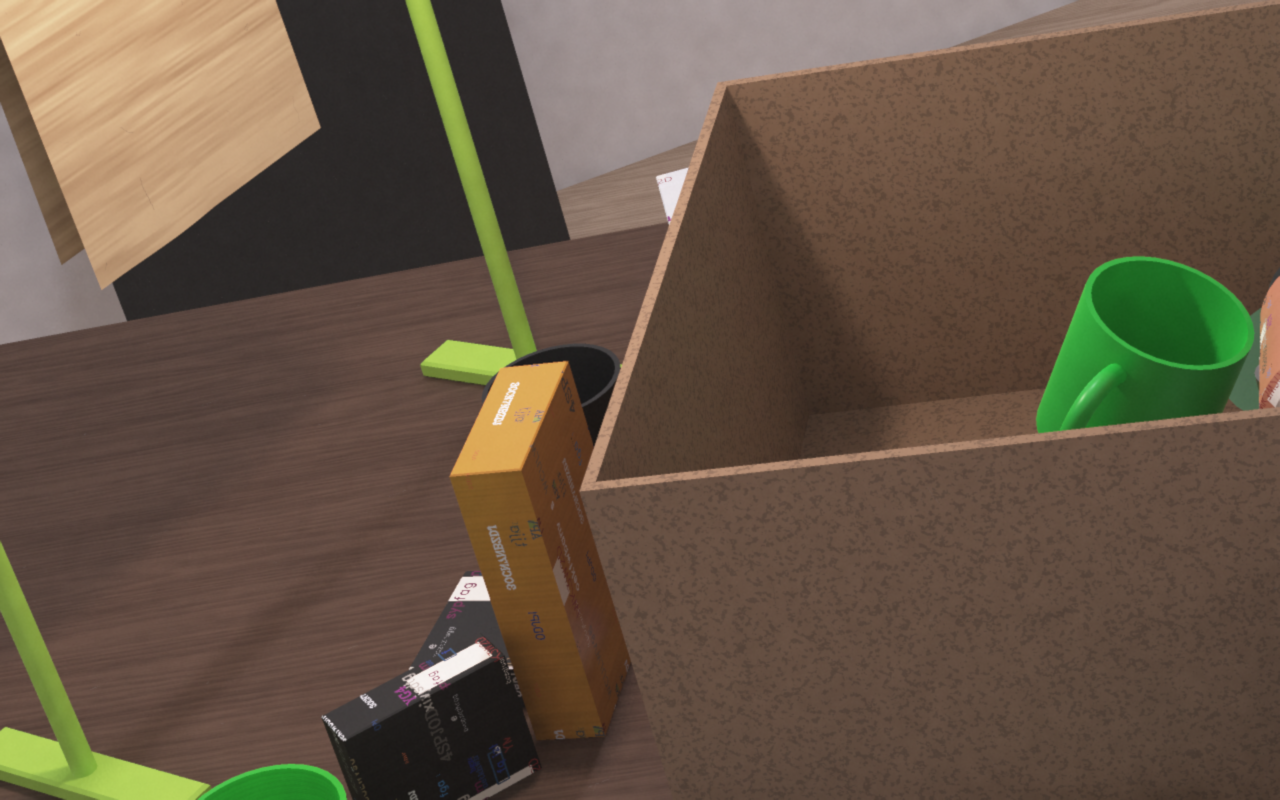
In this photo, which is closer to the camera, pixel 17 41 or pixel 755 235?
pixel 17 41

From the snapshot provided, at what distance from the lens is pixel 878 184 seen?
5.119ft

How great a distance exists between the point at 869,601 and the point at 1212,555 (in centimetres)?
14.9

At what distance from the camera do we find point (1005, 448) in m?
1.17

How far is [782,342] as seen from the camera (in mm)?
1604

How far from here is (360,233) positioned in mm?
3128

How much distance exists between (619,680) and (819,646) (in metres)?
0.24

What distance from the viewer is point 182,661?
159.5cm

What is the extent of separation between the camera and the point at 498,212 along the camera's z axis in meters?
3.34

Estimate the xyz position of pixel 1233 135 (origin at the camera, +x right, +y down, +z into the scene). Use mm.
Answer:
(318, -142, 1507)

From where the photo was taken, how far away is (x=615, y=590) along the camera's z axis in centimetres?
124.6

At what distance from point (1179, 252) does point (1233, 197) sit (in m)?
0.04

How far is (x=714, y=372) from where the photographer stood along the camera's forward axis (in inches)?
56.93

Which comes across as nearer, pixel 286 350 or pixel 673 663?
pixel 673 663

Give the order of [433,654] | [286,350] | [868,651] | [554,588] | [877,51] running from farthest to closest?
[877,51] → [286,350] → [433,654] → [554,588] → [868,651]

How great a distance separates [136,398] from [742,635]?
752 mm

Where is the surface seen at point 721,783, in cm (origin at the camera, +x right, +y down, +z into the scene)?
(3.8, 17.7, 129.6)
